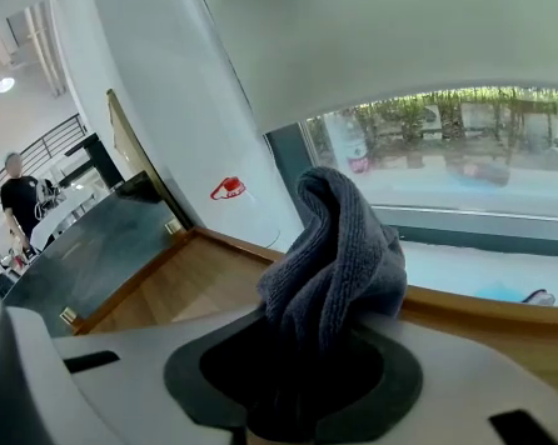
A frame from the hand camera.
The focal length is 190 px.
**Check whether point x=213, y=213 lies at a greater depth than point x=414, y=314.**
Yes.

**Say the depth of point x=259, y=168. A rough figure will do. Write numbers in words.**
Forty-seven centimetres.

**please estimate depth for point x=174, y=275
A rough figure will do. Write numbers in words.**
Twenty-five centimetres.

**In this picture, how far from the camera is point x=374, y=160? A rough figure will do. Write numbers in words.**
Fifty-seven centimetres.

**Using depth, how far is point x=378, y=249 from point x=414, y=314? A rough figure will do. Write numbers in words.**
Seven centimetres.

